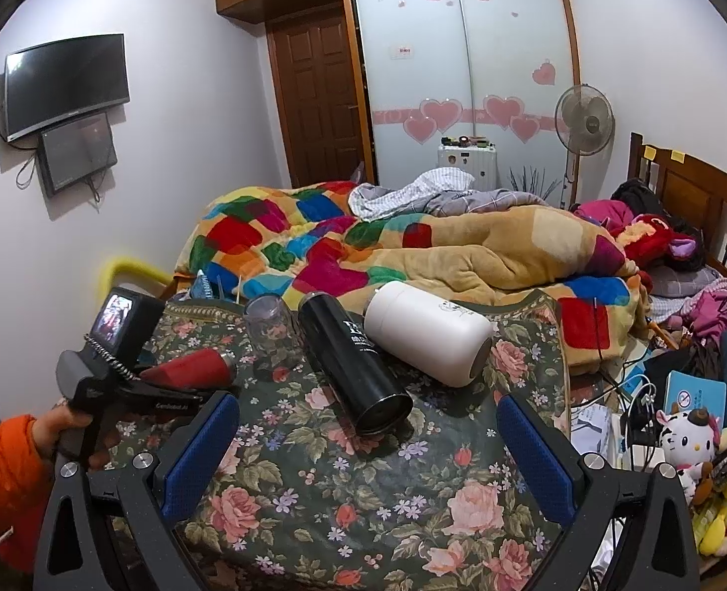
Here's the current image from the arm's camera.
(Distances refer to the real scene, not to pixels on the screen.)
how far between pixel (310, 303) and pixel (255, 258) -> approx. 49.2 cm
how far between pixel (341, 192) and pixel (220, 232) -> approx. 49.9 cm
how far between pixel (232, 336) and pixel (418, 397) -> approx. 30.8 cm
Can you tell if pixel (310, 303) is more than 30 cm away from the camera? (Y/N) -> Y
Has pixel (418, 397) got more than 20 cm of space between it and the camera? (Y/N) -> Y
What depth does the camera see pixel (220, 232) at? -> approx. 84.6 cm
